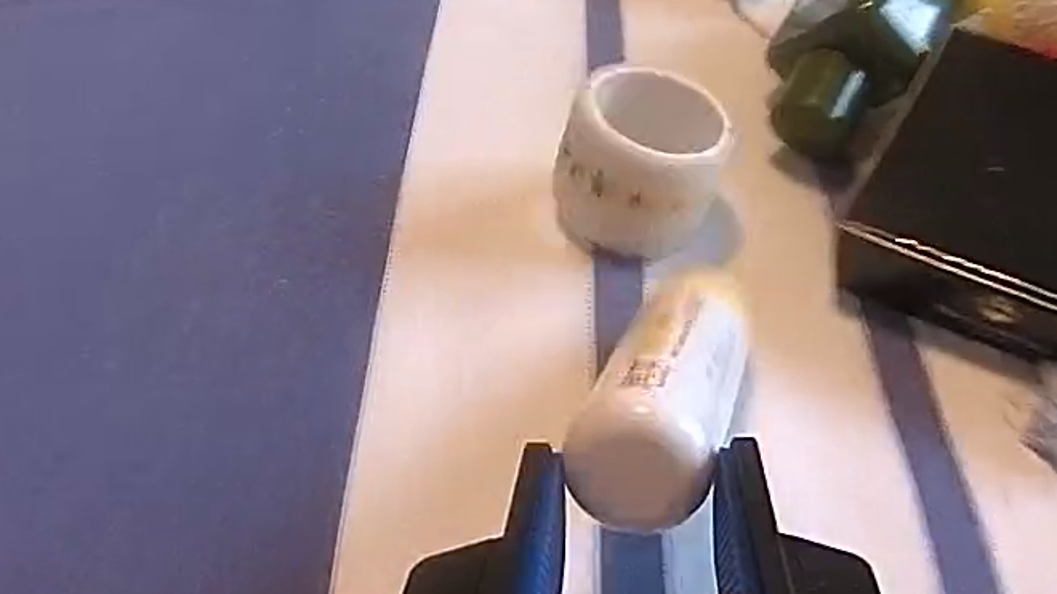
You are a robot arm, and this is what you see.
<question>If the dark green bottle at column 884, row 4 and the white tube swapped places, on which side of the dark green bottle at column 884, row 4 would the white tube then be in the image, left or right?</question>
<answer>Right.</answer>
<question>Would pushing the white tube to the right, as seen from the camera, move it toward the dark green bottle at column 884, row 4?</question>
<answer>Yes.</answer>
